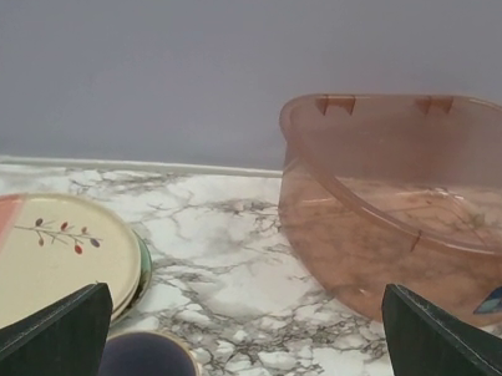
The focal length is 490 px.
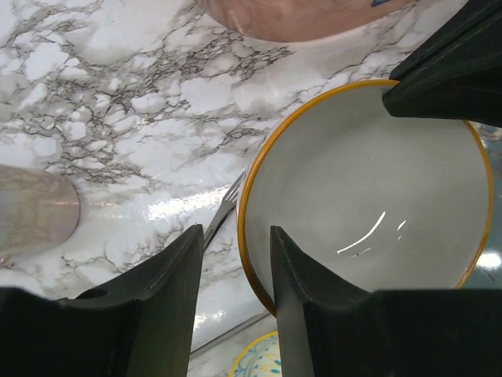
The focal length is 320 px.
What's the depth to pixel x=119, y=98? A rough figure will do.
Approx. 36 centimetres
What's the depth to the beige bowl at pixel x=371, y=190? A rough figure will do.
Approx. 16 centimetres
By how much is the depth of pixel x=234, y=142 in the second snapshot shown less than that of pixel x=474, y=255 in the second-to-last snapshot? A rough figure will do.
10 centimetres
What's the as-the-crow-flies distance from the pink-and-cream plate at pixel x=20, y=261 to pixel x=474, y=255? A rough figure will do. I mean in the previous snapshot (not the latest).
Approx. 44 centimetres
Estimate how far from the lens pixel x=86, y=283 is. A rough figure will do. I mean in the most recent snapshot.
Approx. 35 centimetres
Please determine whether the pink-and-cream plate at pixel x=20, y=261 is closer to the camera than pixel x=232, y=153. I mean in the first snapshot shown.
Yes
